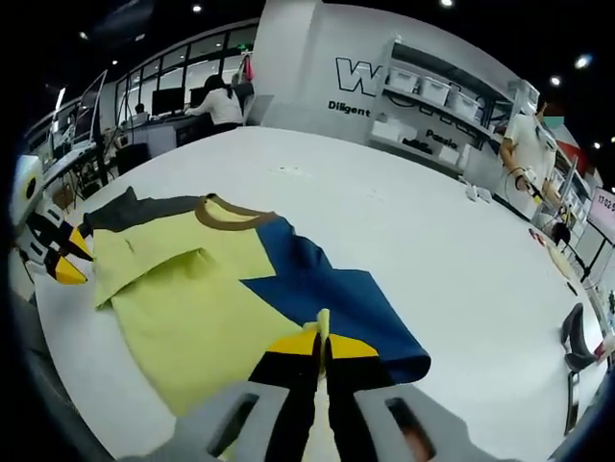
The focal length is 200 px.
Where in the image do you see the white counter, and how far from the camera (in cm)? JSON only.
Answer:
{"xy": [404, 241], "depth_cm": 31.4}

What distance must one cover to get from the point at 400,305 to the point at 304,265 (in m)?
0.118

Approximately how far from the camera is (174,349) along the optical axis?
0.124m

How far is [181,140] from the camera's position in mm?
1550

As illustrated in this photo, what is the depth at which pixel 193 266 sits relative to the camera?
19.9cm

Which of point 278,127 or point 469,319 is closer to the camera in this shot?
point 469,319

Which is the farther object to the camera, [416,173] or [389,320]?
[416,173]

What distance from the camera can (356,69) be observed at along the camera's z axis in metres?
1.831

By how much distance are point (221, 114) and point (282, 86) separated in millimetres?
897

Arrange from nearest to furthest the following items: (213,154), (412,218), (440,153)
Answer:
(412,218)
(213,154)
(440,153)

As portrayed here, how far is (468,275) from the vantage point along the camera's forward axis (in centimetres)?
27.1

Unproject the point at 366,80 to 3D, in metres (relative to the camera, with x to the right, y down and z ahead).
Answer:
(0.595, -1.980, 1.888)

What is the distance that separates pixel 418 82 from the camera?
4.659 ft

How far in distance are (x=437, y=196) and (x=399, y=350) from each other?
54.7cm

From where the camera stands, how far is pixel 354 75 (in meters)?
1.883

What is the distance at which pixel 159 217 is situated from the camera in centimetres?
25.1

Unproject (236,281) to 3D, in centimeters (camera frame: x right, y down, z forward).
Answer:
(-8.5, 4.3, 19.8)

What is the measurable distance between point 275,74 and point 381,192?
2.465 m
